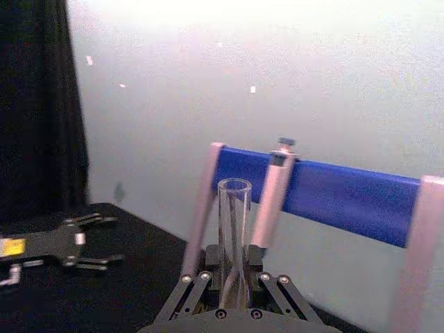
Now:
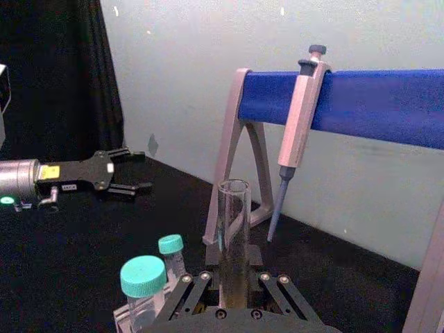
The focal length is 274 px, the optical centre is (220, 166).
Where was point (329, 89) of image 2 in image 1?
[297, 176]
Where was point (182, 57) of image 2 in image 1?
[156, 114]
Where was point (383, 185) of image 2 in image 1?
[342, 253]
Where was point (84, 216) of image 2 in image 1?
[43, 280]
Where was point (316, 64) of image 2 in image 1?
[287, 156]
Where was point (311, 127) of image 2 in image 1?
[282, 210]
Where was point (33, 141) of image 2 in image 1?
out of view
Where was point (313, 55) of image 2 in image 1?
[283, 146]
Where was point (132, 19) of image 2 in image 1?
[106, 71]
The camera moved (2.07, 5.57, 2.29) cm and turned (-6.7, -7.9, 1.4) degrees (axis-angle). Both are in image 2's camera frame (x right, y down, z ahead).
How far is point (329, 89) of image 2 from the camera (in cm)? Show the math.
Match in image 1: (297, 176)
Lens distortion: small
Corrected for the turn = (297, 176) rotated by (6.7, 7.9, -1.4) degrees = (340, 141)
Shift in y = 141 − 89 = 52 px
Pixels from centre = 141 − 166 = -25 px
Depth = (focal length × move down − pixels from centre × move ahead) / shift = (274 × 5.57 − (-25) × 2.29) / 52 = (1526.18 − (-57.25)) / 52 = 1583.43 / 52 = 30.5 cm
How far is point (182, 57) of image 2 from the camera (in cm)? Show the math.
Match in image 1: (156, 114)
Lens distortion: small
Corrected for the turn = (156, 114) rotated by (6.7, 7.9, -1.4) degrees = (192, 83)
Shift in y = 83 − 57 = 26 px
Pixels from centre = 83 − 166 = -83 px
Depth = (focal length × move down − pixels from centre × move ahead) / shift = (274 × 5.57 − (-83) × 2.29) / 26 = (1526.18 − (-190.07)) / 26 = 1716.25 / 26 = 66.0 cm
